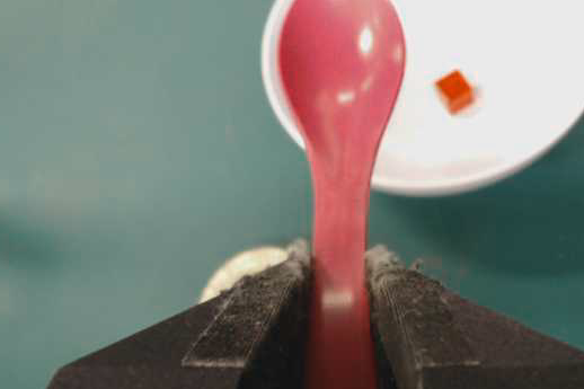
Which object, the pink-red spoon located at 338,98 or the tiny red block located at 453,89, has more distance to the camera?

the tiny red block

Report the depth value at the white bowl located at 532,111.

35.8 cm

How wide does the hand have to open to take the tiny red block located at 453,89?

1.7 cm

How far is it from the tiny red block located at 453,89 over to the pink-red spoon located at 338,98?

21.4 cm

